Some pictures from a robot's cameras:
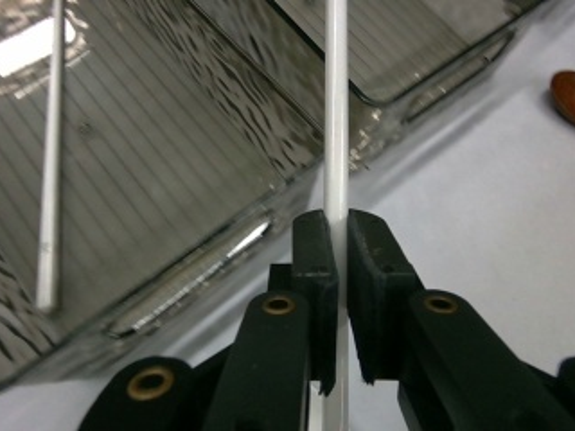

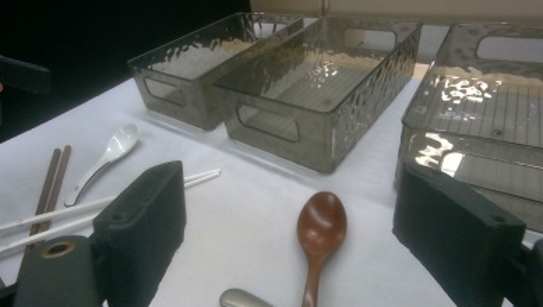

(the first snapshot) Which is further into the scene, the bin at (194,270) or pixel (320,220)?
The bin at (194,270).
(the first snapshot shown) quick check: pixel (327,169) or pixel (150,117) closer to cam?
Pixel (327,169).
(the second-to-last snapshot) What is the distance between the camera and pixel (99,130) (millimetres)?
About 247 mm.
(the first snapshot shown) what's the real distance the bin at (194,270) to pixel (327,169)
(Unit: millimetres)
About 88 mm.
